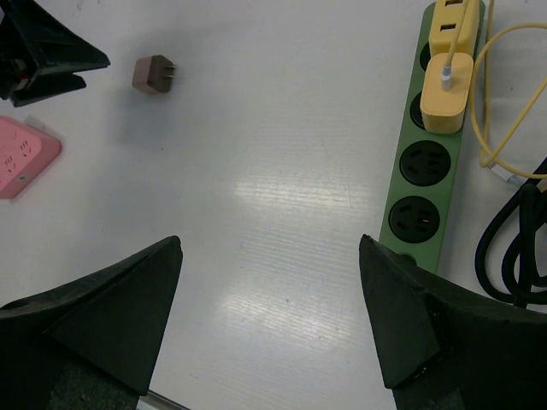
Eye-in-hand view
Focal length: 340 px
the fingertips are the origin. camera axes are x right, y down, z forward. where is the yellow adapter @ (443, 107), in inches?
(4.4, -3.2, 2.7)

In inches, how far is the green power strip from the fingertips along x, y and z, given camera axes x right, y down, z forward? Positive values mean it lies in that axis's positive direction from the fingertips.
(4.3, -0.6, 4.2)

